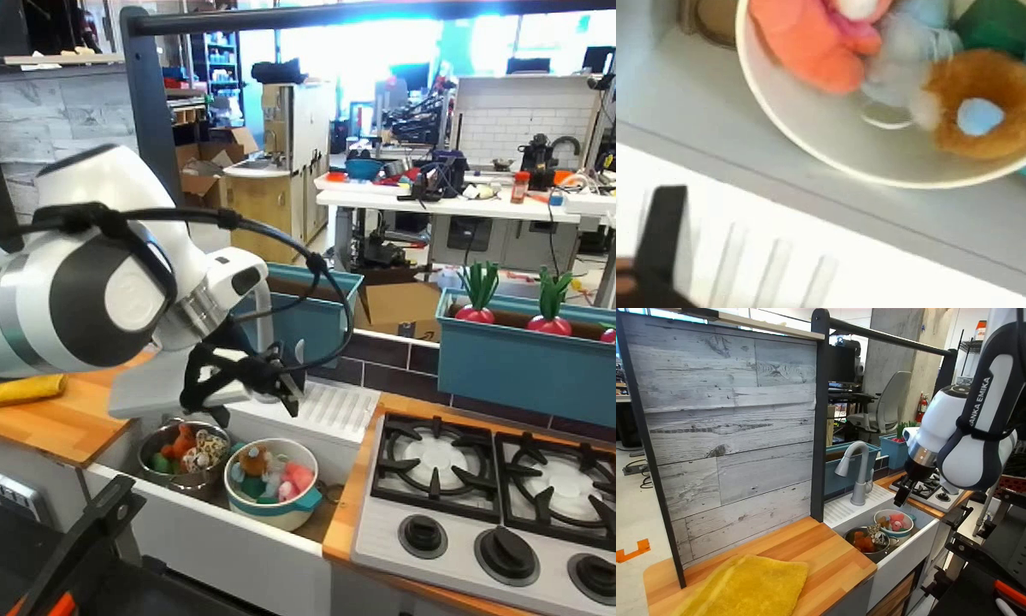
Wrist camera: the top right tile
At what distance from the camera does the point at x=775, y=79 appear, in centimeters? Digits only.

27.5

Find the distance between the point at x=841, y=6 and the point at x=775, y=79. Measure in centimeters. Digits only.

3.9

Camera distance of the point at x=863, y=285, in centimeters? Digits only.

27.7

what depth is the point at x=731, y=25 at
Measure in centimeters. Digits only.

32.8

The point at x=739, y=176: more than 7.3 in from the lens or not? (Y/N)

Y

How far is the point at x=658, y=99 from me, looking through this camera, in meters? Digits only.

0.291

